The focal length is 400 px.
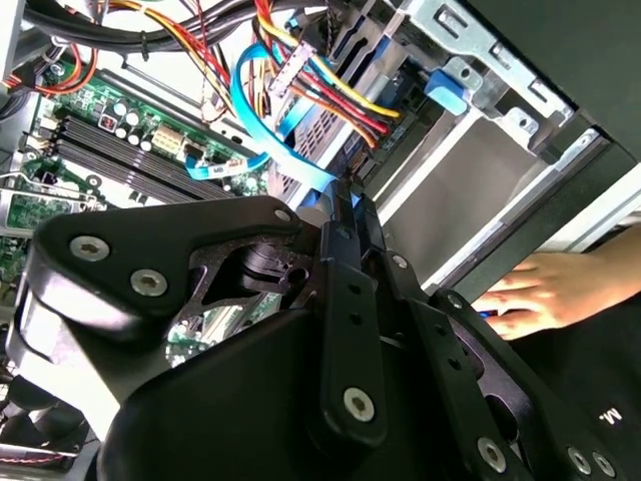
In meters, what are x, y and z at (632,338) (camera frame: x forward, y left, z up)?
(0.554, -0.443, -0.141)

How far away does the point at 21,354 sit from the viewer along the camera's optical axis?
77mm

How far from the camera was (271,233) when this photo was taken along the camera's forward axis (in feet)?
0.340

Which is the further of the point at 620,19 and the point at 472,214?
the point at 472,214

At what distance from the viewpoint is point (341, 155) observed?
0.569 feet

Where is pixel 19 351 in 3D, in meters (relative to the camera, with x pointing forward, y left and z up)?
(0.078, 0.059, -0.022)

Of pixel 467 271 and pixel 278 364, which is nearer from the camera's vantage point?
pixel 278 364

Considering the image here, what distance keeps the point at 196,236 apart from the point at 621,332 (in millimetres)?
668

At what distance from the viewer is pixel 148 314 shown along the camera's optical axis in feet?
0.220

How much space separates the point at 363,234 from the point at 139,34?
0.578ft

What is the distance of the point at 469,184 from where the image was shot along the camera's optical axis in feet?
0.756

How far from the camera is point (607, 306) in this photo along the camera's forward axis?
43.9 centimetres

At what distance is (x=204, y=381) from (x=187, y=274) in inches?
0.88

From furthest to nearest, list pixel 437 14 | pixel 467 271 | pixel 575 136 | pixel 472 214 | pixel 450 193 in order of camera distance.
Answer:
pixel 450 193
pixel 472 214
pixel 467 271
pixel 575 136
pixel 437 14

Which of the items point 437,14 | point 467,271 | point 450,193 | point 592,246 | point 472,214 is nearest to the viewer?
point 437,14

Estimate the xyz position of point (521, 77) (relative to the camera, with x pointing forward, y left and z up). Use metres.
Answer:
(0.139, -0.072, 0.057)

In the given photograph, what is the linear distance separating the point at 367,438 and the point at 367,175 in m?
0.130

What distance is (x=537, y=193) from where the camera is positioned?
6.79 inches

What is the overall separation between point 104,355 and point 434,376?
0.062 metres

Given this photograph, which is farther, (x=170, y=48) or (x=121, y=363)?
(x=170, y=48)

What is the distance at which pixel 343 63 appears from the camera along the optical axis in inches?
8.44

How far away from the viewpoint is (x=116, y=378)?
6.7 centimetres

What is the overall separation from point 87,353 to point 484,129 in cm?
23.9
